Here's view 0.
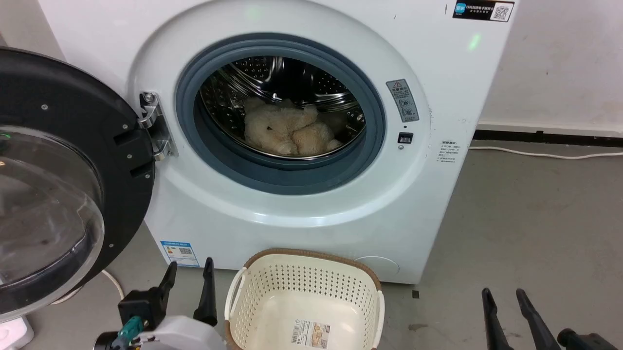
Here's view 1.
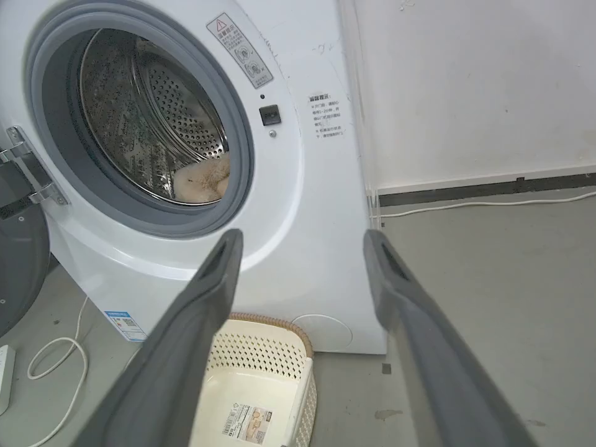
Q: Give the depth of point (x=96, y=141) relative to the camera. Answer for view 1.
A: 0.526 meters
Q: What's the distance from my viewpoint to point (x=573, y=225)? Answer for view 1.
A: 0.732 meters
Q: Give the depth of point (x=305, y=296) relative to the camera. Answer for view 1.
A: 0.500 meters
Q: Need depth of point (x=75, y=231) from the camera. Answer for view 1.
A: 0.535 meters
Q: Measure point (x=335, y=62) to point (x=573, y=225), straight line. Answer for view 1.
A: 0.791 meters
